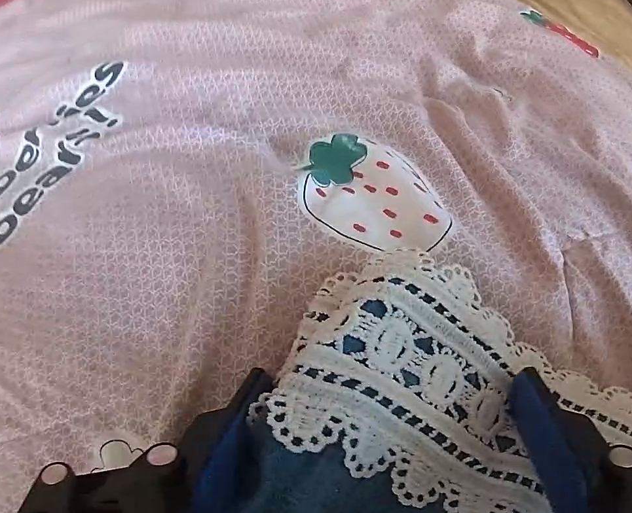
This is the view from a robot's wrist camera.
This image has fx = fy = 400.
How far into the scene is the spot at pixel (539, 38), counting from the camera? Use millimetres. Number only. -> 237
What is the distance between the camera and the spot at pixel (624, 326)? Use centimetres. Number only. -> 13.0
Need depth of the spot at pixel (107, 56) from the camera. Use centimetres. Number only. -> 21.2
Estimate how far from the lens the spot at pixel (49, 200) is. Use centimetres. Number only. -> 16.2
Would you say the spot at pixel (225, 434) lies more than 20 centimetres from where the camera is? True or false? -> false
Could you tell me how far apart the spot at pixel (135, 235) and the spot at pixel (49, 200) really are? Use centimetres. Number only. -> 6.1
